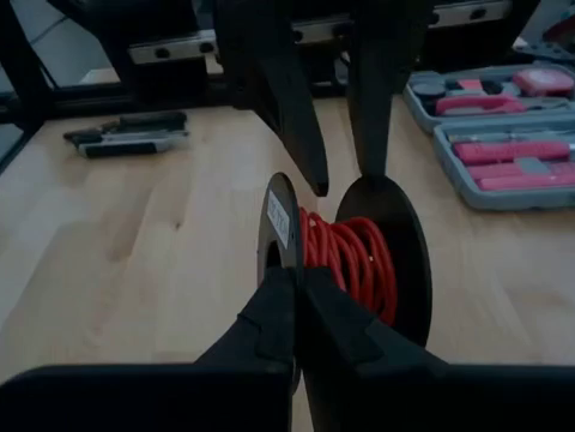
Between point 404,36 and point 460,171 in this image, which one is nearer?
point 404,36

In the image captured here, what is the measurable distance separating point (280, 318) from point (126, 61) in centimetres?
15.1

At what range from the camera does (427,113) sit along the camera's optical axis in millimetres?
476

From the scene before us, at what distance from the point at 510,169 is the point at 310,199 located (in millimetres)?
186

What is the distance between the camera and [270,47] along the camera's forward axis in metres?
0.153

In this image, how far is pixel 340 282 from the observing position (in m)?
0.116

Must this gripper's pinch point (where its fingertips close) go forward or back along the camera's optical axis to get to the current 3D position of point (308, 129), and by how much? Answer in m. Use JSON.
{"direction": "forward", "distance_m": 0.039}

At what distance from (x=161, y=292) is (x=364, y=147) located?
22.3cm

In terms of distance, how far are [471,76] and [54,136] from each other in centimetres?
56.0

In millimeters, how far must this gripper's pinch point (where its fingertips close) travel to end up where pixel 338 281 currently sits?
14

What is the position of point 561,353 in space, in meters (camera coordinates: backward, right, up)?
(-0.261, 0.175, -0.088)

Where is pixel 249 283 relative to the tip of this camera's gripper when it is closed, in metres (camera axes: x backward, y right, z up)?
(-0.200, -0.032, -0.035)

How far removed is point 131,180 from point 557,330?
0.401 m

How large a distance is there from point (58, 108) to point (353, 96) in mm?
533

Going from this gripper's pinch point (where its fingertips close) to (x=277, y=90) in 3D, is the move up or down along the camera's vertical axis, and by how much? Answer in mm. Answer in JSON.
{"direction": "up", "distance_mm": 67}

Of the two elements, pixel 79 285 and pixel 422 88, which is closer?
pixel 79 285

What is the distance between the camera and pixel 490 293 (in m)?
0.297

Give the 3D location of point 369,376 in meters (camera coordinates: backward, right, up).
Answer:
(-0.056, 0.011, -0.023)

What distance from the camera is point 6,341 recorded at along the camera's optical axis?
27.4 centimetres

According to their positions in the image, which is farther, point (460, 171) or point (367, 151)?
point (460, 171)

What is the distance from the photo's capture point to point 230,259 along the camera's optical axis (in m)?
0.329

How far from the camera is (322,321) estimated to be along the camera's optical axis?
0.075 m

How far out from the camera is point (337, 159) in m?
0.432

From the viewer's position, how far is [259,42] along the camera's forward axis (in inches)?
6.02

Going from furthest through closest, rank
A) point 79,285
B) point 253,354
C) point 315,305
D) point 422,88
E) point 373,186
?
point 422,88
point 79,285
point 373,186
point 315,305
point 253,354

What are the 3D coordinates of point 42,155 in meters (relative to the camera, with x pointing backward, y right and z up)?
(-0.468, -0.311, 0.077)

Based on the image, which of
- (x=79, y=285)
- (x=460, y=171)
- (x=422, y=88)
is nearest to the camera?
(x=79, y=285)
